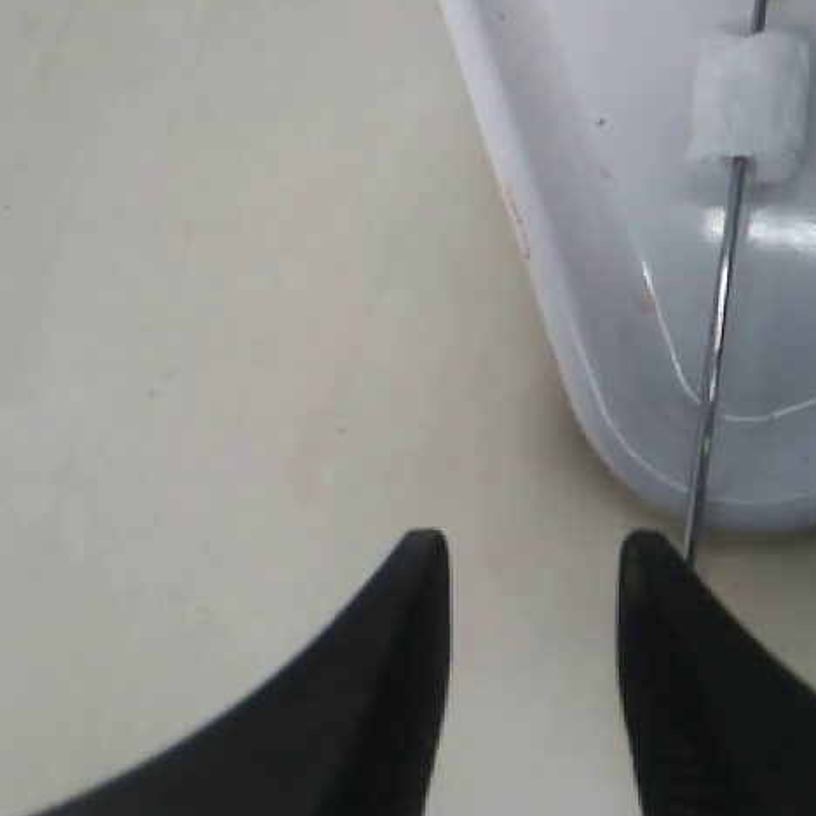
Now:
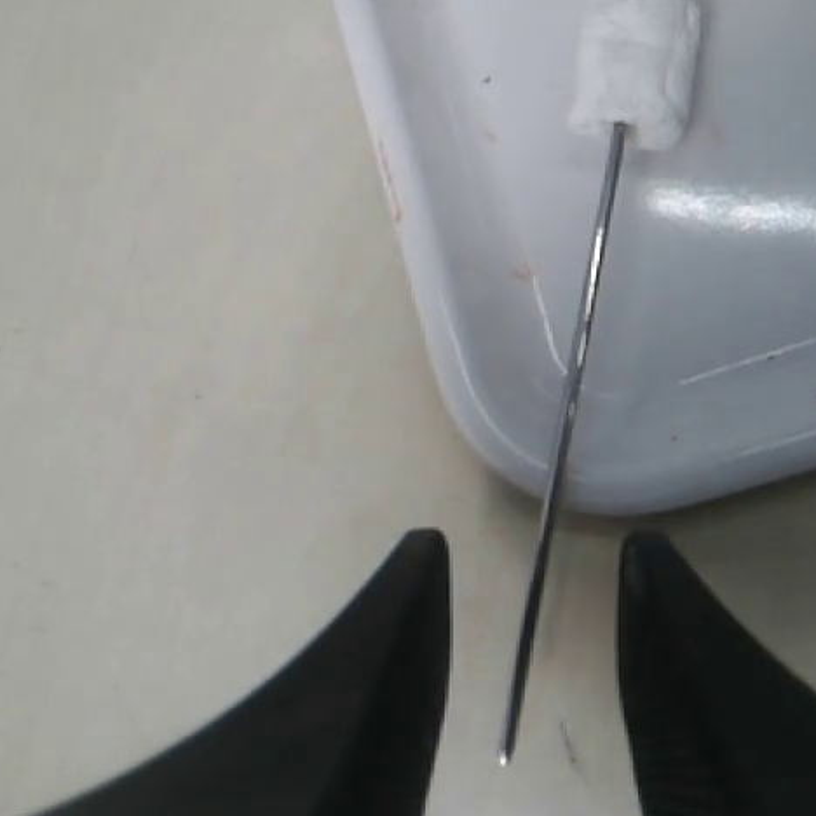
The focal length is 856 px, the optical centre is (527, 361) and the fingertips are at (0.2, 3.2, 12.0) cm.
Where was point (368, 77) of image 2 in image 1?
[492, 123]
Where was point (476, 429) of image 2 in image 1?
[615, 455]
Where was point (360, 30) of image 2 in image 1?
[481, 78]
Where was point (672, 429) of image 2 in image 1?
[807, 450]
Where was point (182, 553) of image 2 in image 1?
[331, 579]
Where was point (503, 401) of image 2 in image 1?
[638, 428]
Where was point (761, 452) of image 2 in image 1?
out of view
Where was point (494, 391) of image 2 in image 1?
[629, 418]
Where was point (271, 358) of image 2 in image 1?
[407, 391]
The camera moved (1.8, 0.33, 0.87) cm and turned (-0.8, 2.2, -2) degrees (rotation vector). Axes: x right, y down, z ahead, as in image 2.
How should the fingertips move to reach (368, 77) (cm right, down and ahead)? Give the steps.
Match in image 1: (492, 123)
Lens distortion: small
Corrected for the turn = (492, 123) rotated by (0.8, -2.2, 2) degrees = (467, 108)
Shift in x = 467 − 368 = 99 px
Pixels from centre = 467 − 527 = -60 px
Depth = (focal length × move right − pixels from centre × move ahead) / shift = (856 × 1.8 − (-60) × 0.87) / 99 = (1540.8 − (-52.2)) / 99 = 1593 / 99 = 16.1 cm
Right of the camera = (x − centre x) × depth / focal length = (368 − 527) × 16.1 / 856 = -3.0 cm
Down from the camera = (y − centre y) × depth / focal length = (77 − 361) × 16.1 / 856 = -5.3 cm
Offset = (right, down, depth) − fingertips = (-3.0, -5.3, 16.1) − (0.2, 3.2, 12.0) = (-3.2, -8.5, 4.1) cm
Between the fingers? no
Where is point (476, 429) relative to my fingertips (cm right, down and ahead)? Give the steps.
Match in image 1: (615, 455)
Lens distortion: small
Corrected for the turn = (615, 455) rotated by (0.8, -2.2, 2) degrees = (579, 445)
Shift in x = 579 − 476 = 103 px
Pixels from centre = 579 − 527 = 52 px
Depth = (focal length × move right − pixels from centre × move ahead) / shift = (856 × 1.8 − 52 × 0.87) / 103 = (1540.8 − 45.24) / 103 = 1495.56 / 103 = 14.5 cm
Right of the camera = (x − centre x) × depth / focal length = (476 − 527) × 14.5 / 856 = -0.9 cm
Down from the camera = (y − centre y) × depth / focal length = (429 − 361) × 14.5 / 856 = 1.2 cm
Offset = (right, down, depth) − fingertips = (-0.9, 1.2, 14.5) − (0.2, 3.2, 12.0) = (-1.1, -2.0, 2.5) cm
Between the fingers? no
